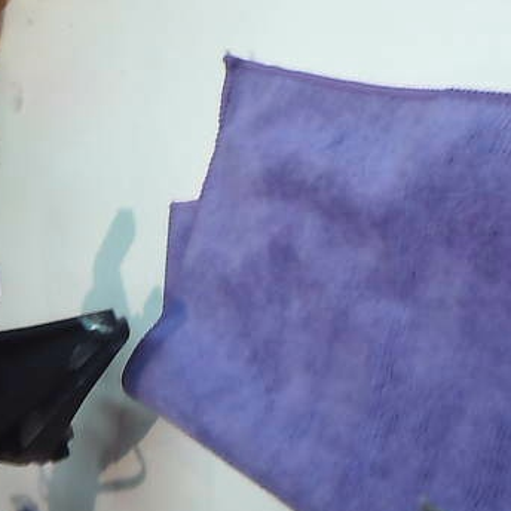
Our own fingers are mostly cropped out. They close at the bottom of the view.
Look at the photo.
> Left of the end effector or right of it, where's the cloth at (480, 303)?
For the cloth at (480, 303), it's right.
> Given the gripper's current pointing direction, how far ahead of the fingertips is the cloth at (480, 303)?
Close to 0.112 m.
